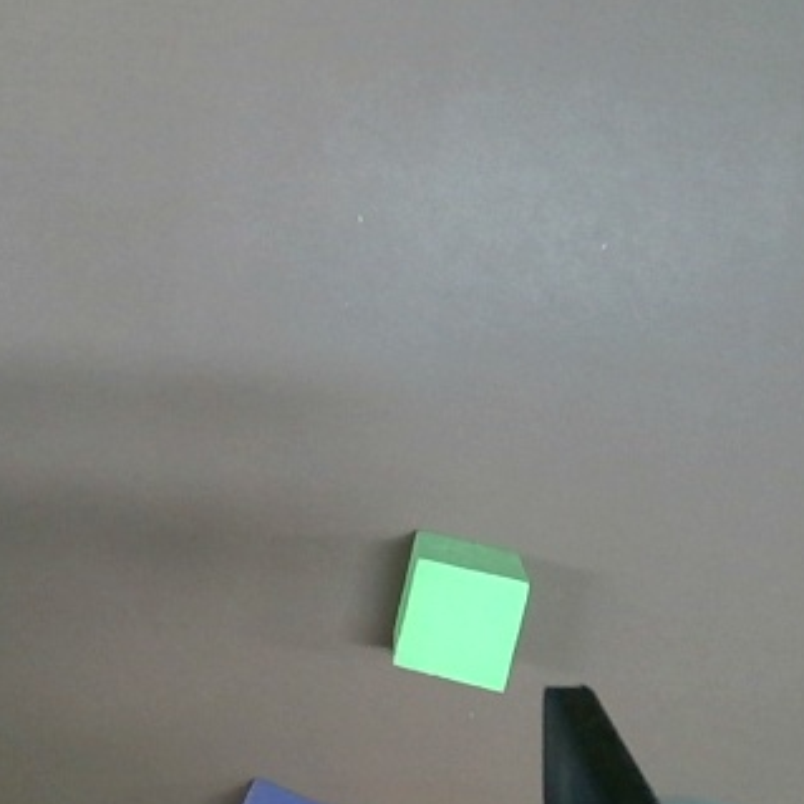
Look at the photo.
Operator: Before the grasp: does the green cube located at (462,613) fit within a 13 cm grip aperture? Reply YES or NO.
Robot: YES
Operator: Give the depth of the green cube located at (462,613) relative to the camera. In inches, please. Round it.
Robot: About 20 in
